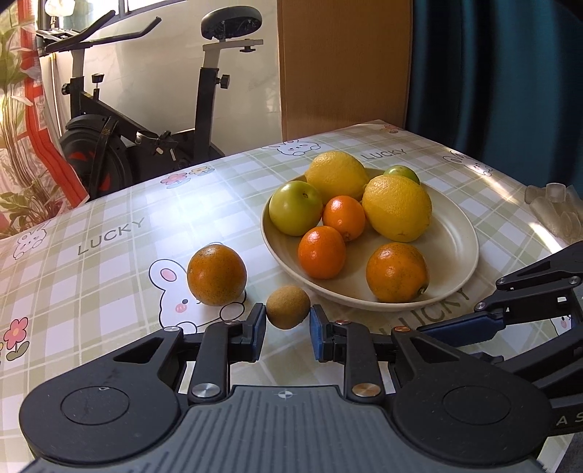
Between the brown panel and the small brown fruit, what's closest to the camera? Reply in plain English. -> It looks like the small brown fruit is nearer.
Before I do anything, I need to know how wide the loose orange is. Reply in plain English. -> I'd estimate 4.1 cm.
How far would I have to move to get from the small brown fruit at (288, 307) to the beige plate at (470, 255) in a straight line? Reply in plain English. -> They're about 15.8 cm apart.
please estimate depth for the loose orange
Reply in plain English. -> I'd estimate 17.0 cm.
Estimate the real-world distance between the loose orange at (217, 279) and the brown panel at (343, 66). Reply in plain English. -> 56.6 cm
